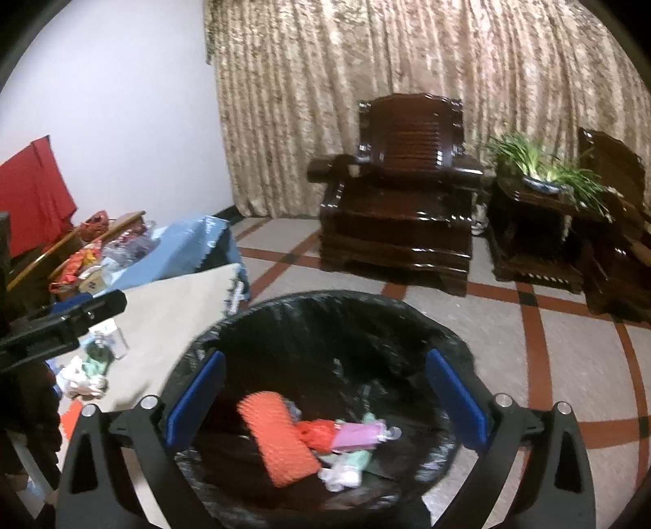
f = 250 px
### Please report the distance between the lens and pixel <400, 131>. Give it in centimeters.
about 138.0cm

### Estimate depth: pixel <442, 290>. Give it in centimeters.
about 114.1cm

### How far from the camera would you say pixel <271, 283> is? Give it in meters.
about 1.416m

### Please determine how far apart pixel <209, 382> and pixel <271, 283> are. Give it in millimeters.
about 1351mm

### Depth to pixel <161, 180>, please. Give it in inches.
about 68.5in

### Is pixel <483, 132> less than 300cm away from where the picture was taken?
yes

